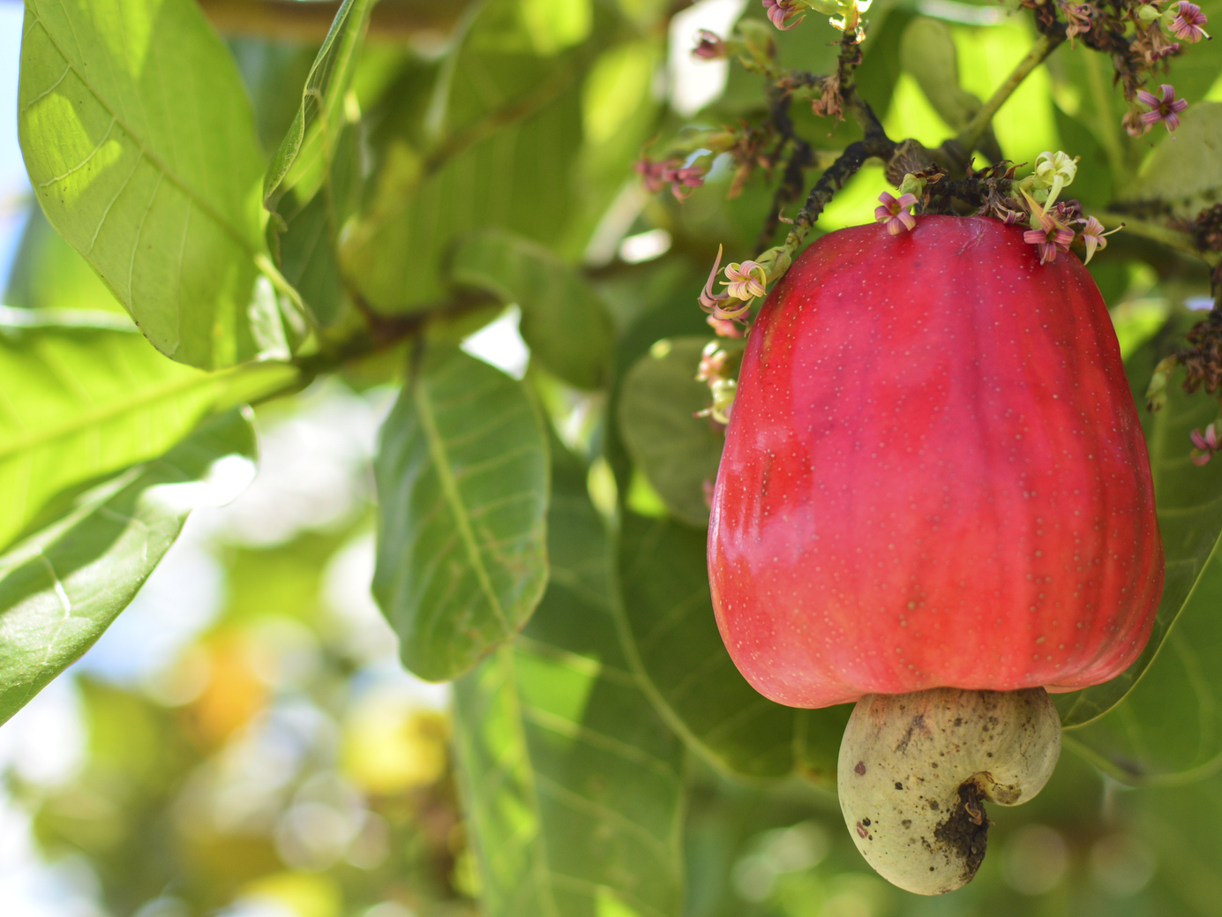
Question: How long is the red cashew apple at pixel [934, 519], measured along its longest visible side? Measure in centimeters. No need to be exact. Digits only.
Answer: 9

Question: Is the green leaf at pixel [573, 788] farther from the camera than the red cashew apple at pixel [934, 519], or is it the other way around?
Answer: green leaf

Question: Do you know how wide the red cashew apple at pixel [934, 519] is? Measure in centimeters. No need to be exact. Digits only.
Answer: 6

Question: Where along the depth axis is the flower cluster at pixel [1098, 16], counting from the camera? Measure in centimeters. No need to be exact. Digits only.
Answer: 26

